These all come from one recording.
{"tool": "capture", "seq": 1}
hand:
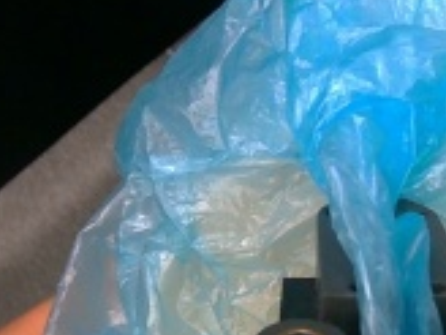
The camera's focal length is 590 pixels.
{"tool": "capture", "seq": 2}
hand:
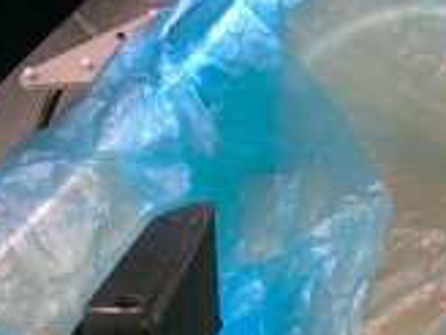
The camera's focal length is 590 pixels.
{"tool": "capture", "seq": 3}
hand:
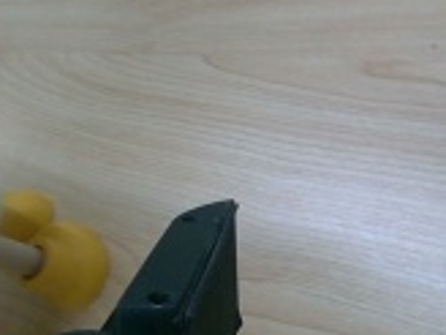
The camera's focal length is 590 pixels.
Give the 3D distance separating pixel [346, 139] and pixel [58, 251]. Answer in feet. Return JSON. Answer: {"answer_ft": 0.4}
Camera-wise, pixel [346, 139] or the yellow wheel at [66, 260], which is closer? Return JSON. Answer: {"answer": "pixel [346, 139]"}
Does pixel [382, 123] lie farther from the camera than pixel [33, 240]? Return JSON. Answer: {"answer": false}
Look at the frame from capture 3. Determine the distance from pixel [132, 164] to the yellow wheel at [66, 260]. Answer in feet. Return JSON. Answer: {"answer_ft": 0.2}
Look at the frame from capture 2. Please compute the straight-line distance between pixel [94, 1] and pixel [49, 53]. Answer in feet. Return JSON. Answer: {"answer_ft": 0.6}
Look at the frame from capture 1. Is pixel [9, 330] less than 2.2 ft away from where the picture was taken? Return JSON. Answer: {"answer": true}
